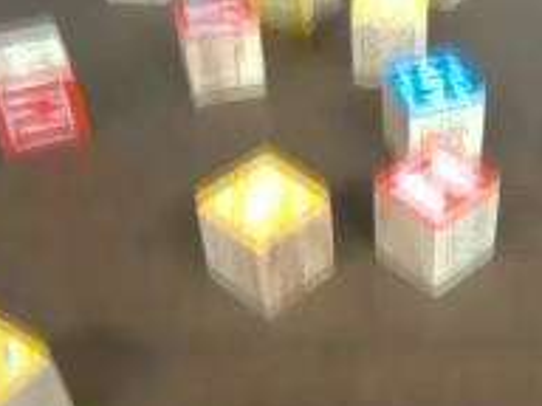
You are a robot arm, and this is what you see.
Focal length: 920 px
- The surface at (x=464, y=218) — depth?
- 28.7 centimetres
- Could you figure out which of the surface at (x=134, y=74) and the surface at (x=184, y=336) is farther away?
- the surface at (x=134, y=74)
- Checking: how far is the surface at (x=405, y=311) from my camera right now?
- 29.5 centimetres
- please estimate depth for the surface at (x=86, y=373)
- 29.2 centimetres
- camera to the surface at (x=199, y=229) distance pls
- 33.4 centimetres
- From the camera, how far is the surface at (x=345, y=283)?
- 30.8 centimetres
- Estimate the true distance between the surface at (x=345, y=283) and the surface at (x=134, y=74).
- 15.1 centimetres
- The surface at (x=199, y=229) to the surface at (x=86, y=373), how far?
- 6.6 centimetres
